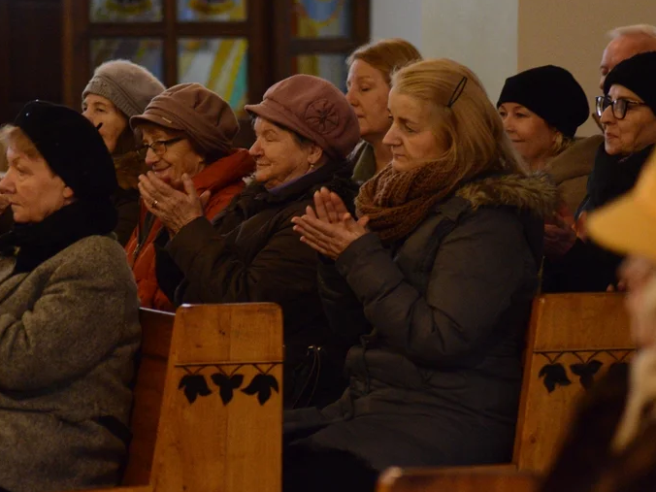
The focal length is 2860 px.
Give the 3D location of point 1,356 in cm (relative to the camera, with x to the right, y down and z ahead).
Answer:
(-65, 22, 569)

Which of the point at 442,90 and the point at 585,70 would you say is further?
the point at 585,70

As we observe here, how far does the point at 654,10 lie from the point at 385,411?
516 cm

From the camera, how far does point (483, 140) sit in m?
6.21

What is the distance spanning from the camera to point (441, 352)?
5828 millimetres

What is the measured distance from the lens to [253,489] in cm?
600

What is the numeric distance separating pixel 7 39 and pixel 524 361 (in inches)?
590

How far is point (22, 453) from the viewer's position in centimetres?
584

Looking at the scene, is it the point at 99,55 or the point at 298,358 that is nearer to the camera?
the point at 298,358

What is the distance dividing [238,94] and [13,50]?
291 inches

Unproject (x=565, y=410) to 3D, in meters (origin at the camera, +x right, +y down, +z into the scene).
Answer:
(0.51, 0.35, 6.16)

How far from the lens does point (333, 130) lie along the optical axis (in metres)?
7.49

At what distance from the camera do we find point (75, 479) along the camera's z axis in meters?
5.92

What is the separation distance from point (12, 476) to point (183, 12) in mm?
7804

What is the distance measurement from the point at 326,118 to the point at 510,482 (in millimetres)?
3766

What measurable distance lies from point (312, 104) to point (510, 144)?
1193mm

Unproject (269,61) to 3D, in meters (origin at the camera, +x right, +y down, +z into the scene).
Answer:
(-0.29, -0.90, 13.90)

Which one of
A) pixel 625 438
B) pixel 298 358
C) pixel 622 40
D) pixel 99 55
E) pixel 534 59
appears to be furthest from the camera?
pixel 99 55

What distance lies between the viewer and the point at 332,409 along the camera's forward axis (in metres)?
6.41

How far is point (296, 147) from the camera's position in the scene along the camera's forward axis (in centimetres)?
748

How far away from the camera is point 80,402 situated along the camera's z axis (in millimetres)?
5948

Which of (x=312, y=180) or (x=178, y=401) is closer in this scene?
(x=178, y=401)

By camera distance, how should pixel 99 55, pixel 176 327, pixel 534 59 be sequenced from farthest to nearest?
pixel 99 55 > pixel 534 59 > pixel 176 327
